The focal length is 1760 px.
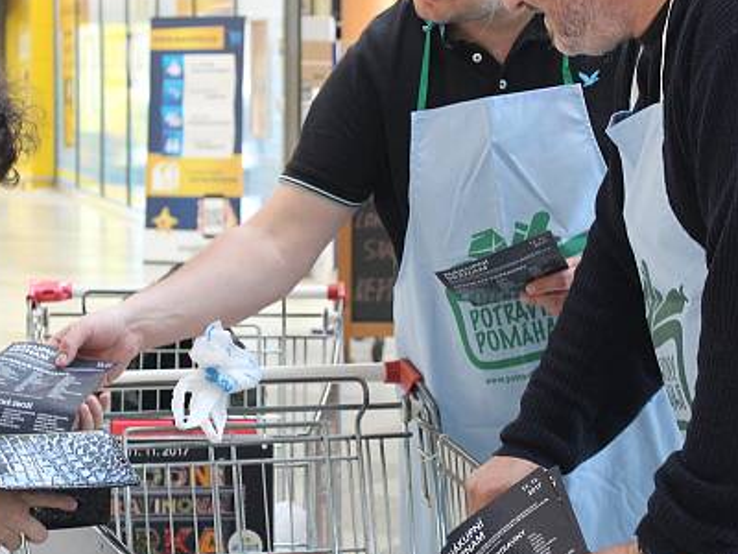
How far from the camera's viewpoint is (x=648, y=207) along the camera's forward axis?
200 centimetres

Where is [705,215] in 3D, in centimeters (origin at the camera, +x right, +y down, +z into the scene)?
(35, -6, 182)

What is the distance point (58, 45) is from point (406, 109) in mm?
22556

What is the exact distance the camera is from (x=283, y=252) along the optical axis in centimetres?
299

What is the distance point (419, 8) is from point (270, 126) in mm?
10690

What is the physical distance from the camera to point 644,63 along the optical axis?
2099 mm

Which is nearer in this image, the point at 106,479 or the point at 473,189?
the point at 106,479

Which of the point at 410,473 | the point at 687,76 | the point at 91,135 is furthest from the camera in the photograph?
the point at 91,135

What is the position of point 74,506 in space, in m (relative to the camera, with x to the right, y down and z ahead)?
(-0.35, 0.28, 2.12)

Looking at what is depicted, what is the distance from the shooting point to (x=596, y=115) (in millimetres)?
2789

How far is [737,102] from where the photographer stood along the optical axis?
1725 mm

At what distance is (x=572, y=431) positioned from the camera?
2.30 m

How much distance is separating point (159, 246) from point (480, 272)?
748 centimetres

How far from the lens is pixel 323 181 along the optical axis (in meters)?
2.93

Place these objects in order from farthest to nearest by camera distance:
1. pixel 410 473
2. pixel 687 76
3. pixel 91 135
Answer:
pixel 91 135, pixel 410 473, pixel 687 76

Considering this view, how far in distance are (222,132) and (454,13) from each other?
7.35m

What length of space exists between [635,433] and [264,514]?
0.66 m

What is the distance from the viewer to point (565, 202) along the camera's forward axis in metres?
2.79

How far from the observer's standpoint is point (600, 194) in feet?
7.80

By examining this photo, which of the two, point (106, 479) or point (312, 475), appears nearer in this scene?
point (106, 479)

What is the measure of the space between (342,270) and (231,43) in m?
2.04

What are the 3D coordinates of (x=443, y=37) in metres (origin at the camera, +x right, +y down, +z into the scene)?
(0.12, -0.38, 2.82)

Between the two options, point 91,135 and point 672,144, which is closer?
point 672,144
